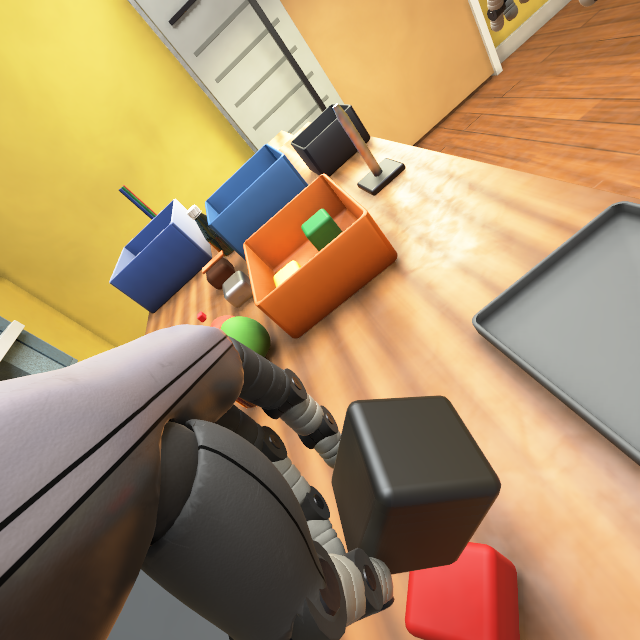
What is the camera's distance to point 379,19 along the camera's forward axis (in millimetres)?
2015

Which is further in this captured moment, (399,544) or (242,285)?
(242,285)

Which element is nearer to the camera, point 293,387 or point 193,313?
point 293,387

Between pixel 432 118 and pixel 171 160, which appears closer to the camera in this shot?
pixel 171 160

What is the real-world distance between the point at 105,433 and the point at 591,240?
1.287ft

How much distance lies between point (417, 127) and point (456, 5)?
0.607 metres

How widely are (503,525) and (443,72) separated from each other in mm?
2595

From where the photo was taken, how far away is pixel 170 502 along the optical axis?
0.067 meters

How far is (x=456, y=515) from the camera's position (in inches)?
5.09

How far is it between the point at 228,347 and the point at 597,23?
2.817m

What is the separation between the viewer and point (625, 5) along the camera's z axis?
1926mm

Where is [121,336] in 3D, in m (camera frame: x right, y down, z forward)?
(-1.317, 0.109, 2.562)

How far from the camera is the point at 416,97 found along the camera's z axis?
2258 mm

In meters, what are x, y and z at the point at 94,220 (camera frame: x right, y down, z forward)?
(-1.275, -0.562, 2.182)

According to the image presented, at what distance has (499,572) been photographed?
0.206 m

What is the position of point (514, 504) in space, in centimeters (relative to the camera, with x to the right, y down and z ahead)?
(12.8, 12.1, 25.3)

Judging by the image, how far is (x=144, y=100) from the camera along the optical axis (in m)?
1.980

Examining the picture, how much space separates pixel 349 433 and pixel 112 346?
9.159 ft

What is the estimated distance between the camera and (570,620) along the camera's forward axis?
8.09 inches

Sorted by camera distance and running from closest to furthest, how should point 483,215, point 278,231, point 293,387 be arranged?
point 293,387
point 483,215
point 278,231

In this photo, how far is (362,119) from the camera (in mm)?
2232

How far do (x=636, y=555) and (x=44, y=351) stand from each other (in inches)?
88.59

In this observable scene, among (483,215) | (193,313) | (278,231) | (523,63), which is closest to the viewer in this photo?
(483,215)
